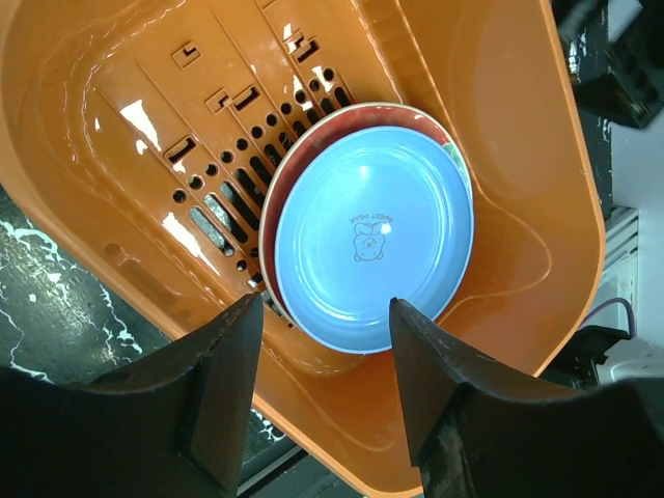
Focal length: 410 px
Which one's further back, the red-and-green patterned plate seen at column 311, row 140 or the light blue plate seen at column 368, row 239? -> The light blue plate
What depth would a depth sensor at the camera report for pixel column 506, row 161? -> 34.2 centimetres
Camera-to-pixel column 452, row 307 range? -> 42.0 centimetres
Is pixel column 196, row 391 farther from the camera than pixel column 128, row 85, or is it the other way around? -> Pixel column 128, row 85
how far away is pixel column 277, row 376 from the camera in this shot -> 29.7 centimetres
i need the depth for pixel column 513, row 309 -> 38.4 centimetres
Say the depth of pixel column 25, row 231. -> 28.5 centimetres
